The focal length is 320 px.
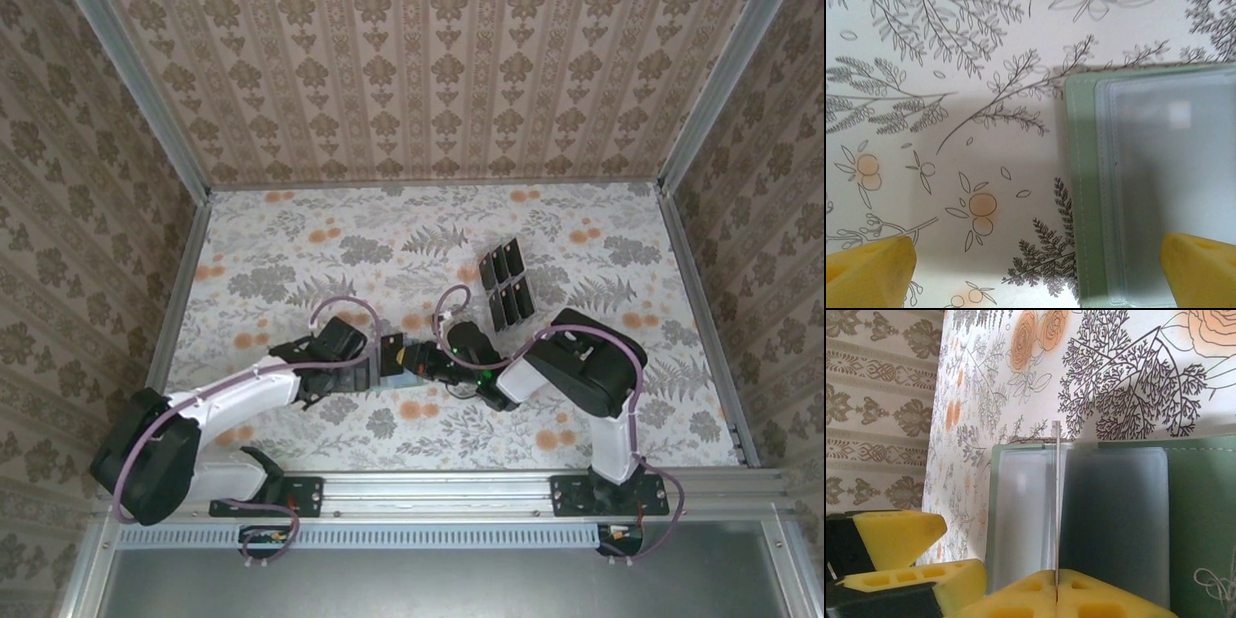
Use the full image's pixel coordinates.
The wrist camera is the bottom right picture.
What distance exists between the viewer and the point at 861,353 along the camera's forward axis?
0.54 m

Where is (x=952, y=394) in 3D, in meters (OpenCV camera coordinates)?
(-0.096, -0.084, 0.392)

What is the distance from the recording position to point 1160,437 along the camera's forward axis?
0.10m

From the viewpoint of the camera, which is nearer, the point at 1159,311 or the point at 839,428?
the point at 1159,311

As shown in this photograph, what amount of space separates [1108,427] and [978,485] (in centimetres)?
16.4

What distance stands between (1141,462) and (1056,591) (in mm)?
43

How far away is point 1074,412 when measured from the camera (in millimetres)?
141

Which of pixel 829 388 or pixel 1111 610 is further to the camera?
pixel 829 388

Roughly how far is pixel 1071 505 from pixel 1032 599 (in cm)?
5.0

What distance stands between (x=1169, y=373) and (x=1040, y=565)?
8.8 centimetres

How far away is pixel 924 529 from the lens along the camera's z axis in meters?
0.25

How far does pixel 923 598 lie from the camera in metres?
0.13

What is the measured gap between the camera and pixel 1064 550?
0.12m

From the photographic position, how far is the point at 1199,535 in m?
0.07

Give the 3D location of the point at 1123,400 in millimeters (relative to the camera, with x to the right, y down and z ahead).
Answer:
(34, -23, 112)

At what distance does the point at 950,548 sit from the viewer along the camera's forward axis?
32.6 cm

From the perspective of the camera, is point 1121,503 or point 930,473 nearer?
point 1121,503
